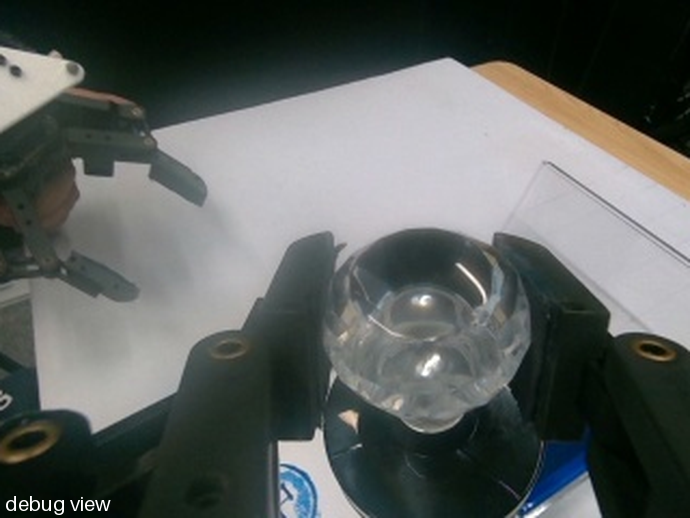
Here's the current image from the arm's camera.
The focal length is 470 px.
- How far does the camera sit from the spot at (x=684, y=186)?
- approx. 43.0cm
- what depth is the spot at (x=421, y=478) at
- approx. 8.6cm
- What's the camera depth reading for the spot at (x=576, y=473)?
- approx. 22.0cm
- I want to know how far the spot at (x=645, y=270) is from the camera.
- approx. 23.5cm
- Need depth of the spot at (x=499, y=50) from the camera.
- approx. 145.9cm
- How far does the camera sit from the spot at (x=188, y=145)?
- approx. 45.8cm
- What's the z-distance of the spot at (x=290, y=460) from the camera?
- approx. 24.5cm
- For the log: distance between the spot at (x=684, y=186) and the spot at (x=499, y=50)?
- approx. 119.9cm
